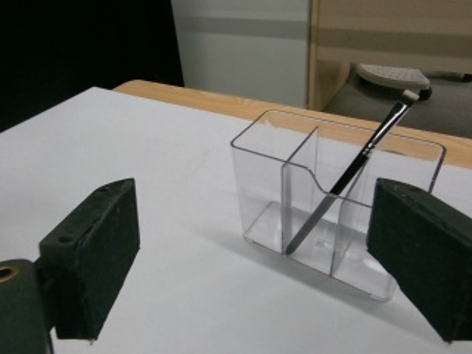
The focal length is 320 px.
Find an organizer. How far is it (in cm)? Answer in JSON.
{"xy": [295, 151], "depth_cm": 22.1}
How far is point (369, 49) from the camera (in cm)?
130.3
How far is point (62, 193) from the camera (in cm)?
37.4
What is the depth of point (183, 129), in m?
0.463
